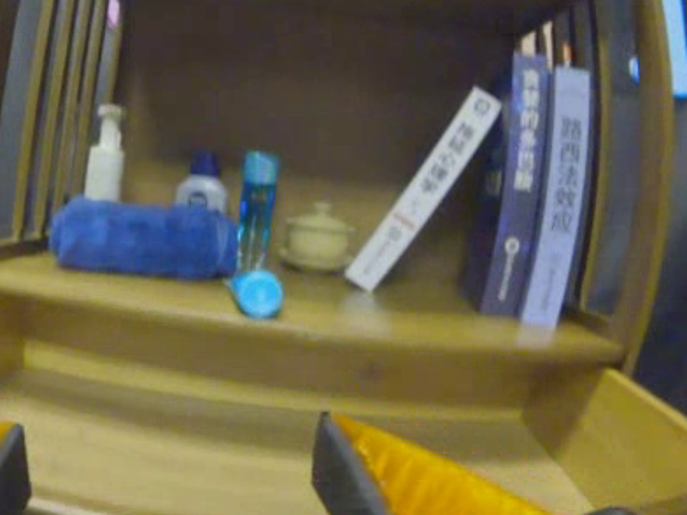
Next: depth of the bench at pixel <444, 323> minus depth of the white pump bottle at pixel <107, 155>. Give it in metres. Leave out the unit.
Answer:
-0.130
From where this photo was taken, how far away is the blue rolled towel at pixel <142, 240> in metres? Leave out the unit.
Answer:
0.465
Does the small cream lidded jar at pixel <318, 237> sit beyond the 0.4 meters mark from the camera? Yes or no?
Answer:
Yes
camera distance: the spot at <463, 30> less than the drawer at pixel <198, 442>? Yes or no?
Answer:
No
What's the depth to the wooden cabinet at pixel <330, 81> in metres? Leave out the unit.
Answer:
0.709
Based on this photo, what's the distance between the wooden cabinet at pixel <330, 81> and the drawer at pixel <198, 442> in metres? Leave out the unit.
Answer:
0.525
